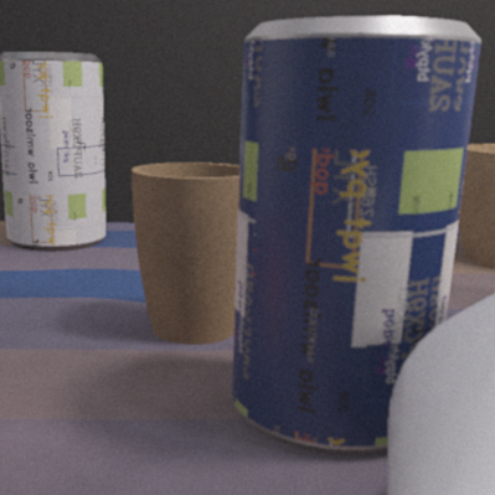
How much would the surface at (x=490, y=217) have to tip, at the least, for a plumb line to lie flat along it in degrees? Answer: 8°
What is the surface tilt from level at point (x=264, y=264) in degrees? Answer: 90°
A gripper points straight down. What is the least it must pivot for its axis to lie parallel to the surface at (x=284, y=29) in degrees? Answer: 43°
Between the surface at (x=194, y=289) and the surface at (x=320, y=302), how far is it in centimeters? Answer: 9.4 centimetres
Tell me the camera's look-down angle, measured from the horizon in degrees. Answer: 13°
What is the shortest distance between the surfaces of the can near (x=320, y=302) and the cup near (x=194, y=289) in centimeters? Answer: 3.0 centimetres
